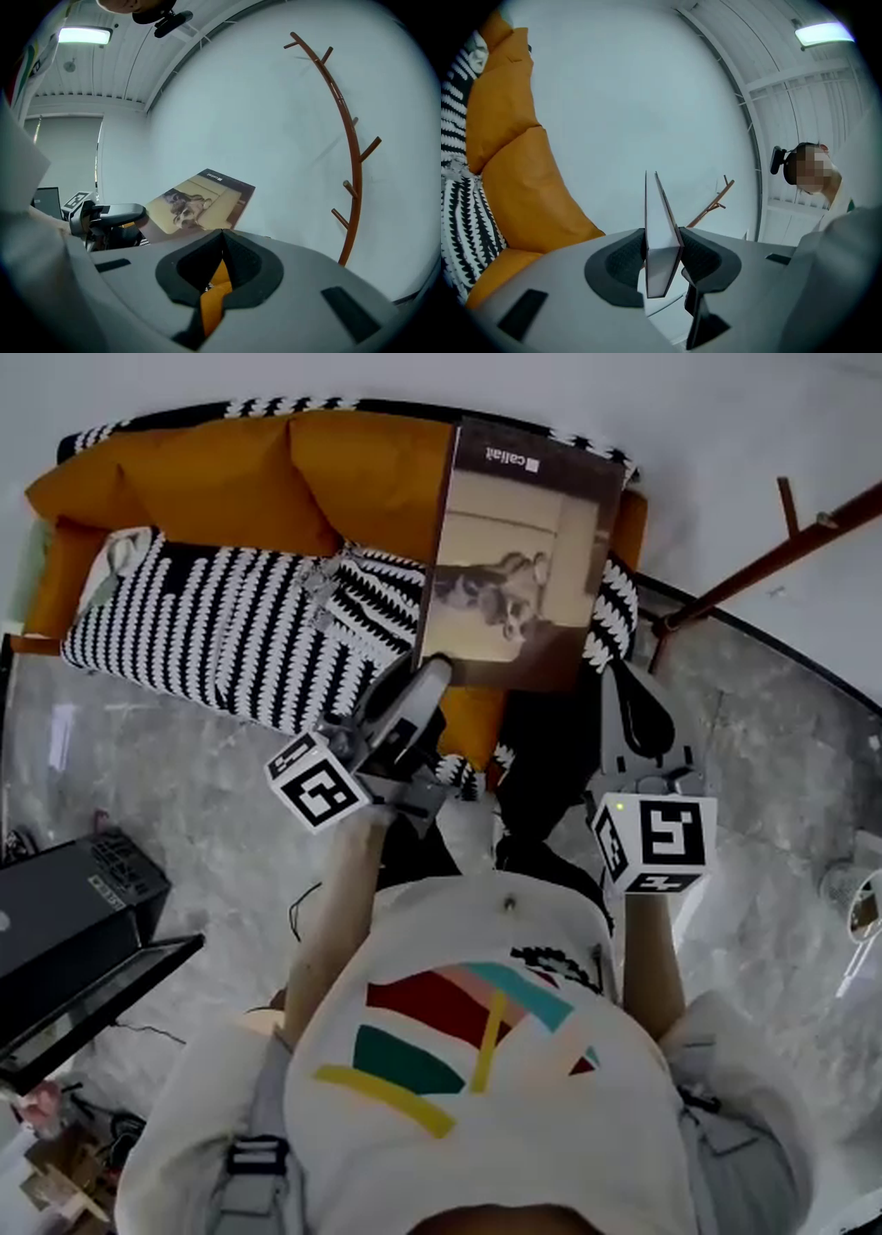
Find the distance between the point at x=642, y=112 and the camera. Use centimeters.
61.3 centimeters.
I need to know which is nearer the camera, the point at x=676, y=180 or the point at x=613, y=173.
The point at x=613, y=173.
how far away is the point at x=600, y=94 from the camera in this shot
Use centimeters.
48.2 centimeters.
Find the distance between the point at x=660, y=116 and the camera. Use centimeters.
66.9 centimeters.
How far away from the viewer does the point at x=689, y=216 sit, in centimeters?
81.5 centimeters.
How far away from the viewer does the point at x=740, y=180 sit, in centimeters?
115.6 centimeters.
